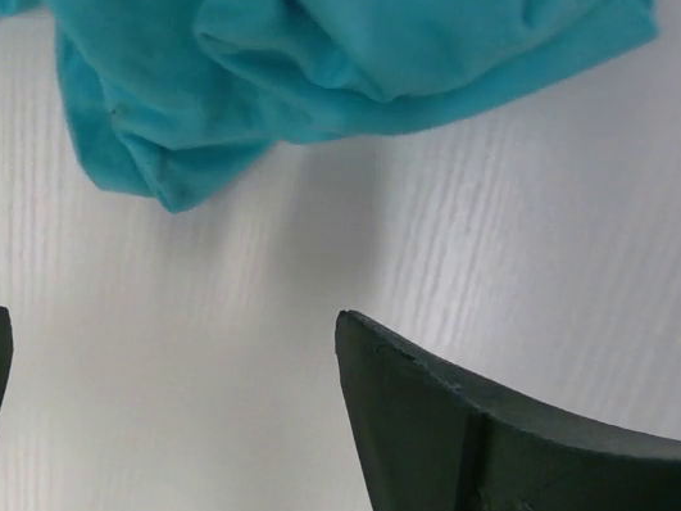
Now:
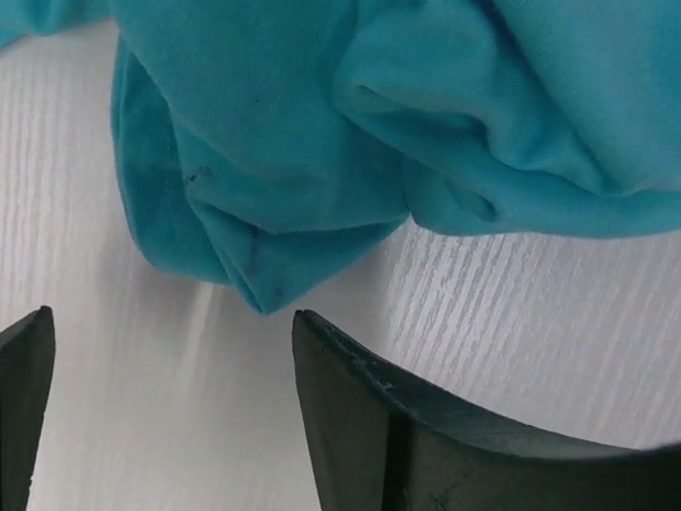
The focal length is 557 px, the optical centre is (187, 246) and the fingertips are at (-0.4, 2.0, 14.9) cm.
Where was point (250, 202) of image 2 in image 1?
[155, 128]
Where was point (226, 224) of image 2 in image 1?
[142, 146]
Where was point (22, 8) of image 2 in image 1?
out of view
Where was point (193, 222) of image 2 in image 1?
[122, 149]
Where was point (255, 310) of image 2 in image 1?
[169, 211]
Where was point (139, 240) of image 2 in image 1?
[84, 167]
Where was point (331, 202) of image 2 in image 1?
[210, 122]
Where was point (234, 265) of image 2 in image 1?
[151, 179]
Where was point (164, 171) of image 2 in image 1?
[98, 110]
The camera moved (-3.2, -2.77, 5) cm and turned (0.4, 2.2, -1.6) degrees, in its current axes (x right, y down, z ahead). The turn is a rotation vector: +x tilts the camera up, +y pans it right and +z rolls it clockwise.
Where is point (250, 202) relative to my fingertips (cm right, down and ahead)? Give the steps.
In image 1: (155, 128)
Lens distortion: small
With the camera's turn undone = (155, 128) rotated by (-0.4, -2.2, 1.6) degrees = (137, 131)
Parallax in x = 137 - 250 = -113 px
Pixels from centre = 137 - 187 = -50 px
Depth = (focal length * move right - pixels from centre * move ahead) / parallax = (557 * (-3.2) - (-50) * 5) / (-113) = (-1782.4 - (-250)) / (-113) = -1532.4 / (-113) = 13.6 cm
Right of the camera = (x - centre x) * depth / focal length = (250 - 187) * 13.6 / 557 = 1.5 cm
Down from the camera = (y - centre y) * depth / focal length = (202 - 246) * 13.6 / 557 = -1.1 cm
Offset = (right, down, depth) - fingertips = (1.5, -1.1, 13.6) - (-0.4, 2.0, 14.9) = (1.9, -3.1, -1.3) cm
Between the fingers? no
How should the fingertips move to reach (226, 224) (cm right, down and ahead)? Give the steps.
In image 1: (142, 146)
Lens distortion: small
With the camera's turn undone = (142, 146) rotated by (-0.4, -2.2, 1.6) degrees = (123, 148)
Parallax in x = 123 - 226 = -103 px
Pixels from centre = 123 - 187 = -64 px
Depth = (focal length * move right - pixels from centre * move ahead) / parallax = (557 * (-3.2) - (-64) * 5) / (-103) = (-1782.4 - (-320)) / (-103) = -1462.4 / (-103) = 14.2 cm
Right of the camera = (x - centre x) * depth / focal length = (226 - 187) * 14.2 / 557 = 1.0 cm
Down from the camera = (y - centre y) * depth / focal length = (224 - 246) * 14.2 / 557 = -0.6 cm
Offset = (right, down, depth) - fingertips = (1.0, -0.6, 14.2) - (-0.4, 2.0, 14.9) = (1.4, -2.6, -0.7) cm
Between the fingers? no
